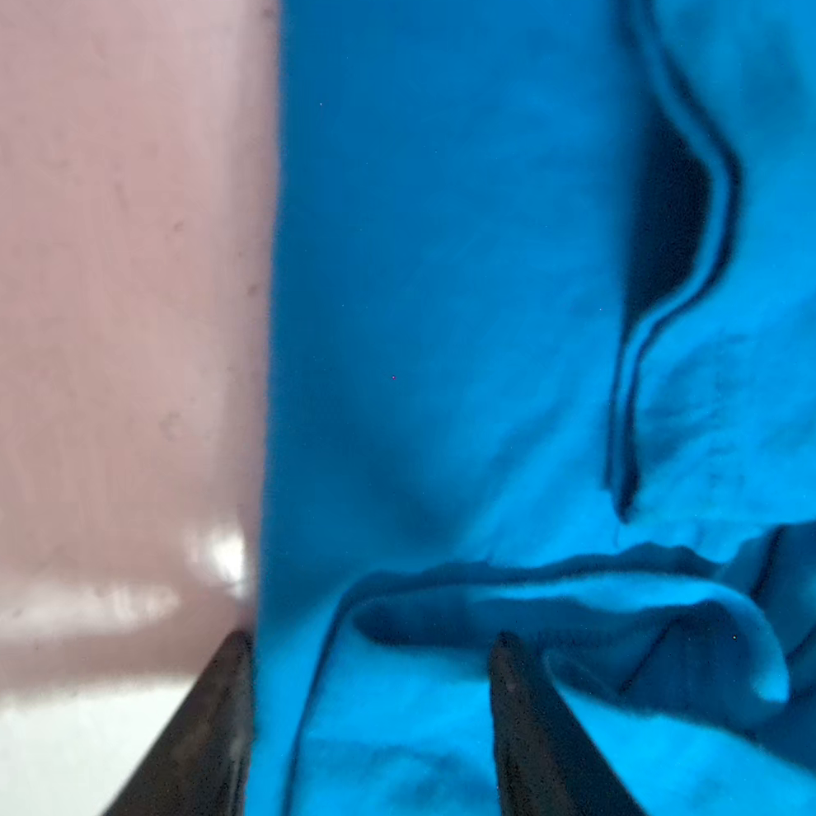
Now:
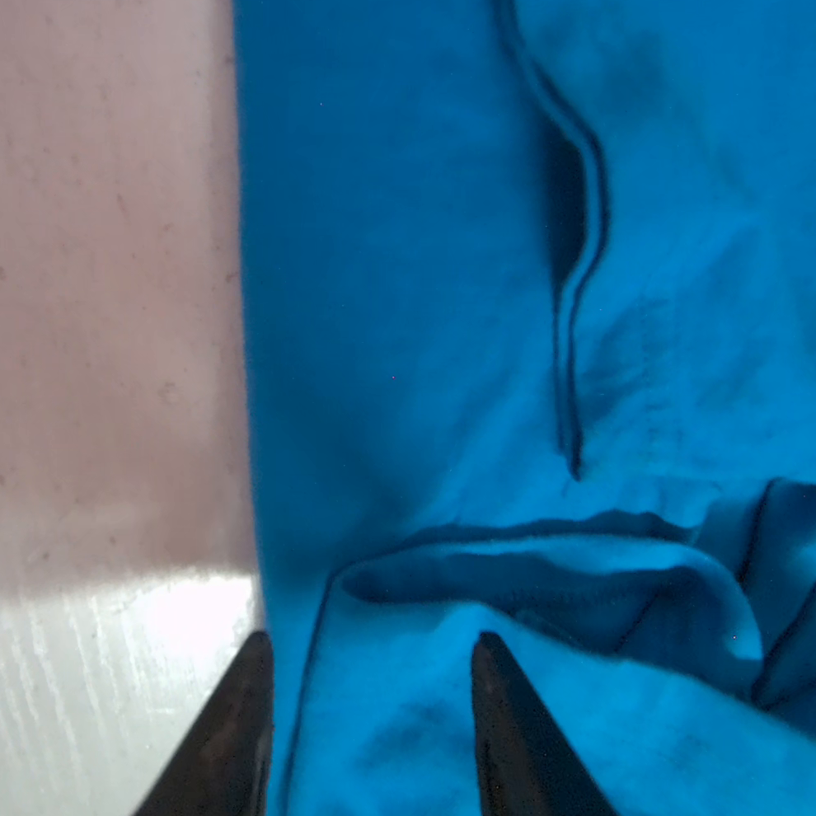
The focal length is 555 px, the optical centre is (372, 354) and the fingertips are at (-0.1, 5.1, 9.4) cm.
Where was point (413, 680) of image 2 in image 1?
[427, 726]
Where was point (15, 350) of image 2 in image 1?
out of view
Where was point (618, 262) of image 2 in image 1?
[725, 297]
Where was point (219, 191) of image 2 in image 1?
[247, 184]
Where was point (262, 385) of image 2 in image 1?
[288, 421]
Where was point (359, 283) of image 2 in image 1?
[411, 305]
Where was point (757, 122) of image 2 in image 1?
out of view
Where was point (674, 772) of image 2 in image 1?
[688, 809]
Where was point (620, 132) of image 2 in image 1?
[761, 153]
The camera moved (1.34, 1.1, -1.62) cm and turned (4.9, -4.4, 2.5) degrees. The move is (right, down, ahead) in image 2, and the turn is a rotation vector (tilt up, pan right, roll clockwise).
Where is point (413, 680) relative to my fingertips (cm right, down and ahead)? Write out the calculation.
Same point in image 1: (427, 726)
Lens distortion: small
Without the rotation = (427, 726) rotated by (-4.9, 4.4, -2.5) degrees = (494, 800)
Shift in y = 800 - 680 = 120 px
Pixels from centre = 800 - 354 = 446 px
Depth = (focal length · move down - pixels from centre · move ahead) / shift = (555 · 1.1 - 446 · (-1.62)) / 120 = (610.5 - (-722.52)) / 120 = 1333.02 / 120 = 11.1 cm
Right of the camera ≈ 0.8 cm
Down from the camera ≈ 6.1 cm
Offset = (right, down, depth) - fingertips = (0.8, 6.1, 11.1) - (-0.1, 5.1, 9.4) = (0.9, 1.0, 1.7) cm
Would closing now pinch that exact spot? maybe
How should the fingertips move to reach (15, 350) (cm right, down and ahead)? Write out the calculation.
Same point in image 1: out of view, so can't triangulate
Depth ≈ 8.7 cm
Right of the camera = (x - centre x) · depth / focal length = (15 - 372) · 8.7 / 555 = -5.6 cm
Down from the camera = (y - centre y) · depth / focal length = (350 - 354) · 8.7 / 555 = -0.1 cm
Offset = (right, down, depth) - fingertips = (-5.6, -0.1, 8.7) - (-0.1, 5.1, 9.4) = (-5.5, -5.2, -0.7) cm
Would closing now pinch that exact spot? no
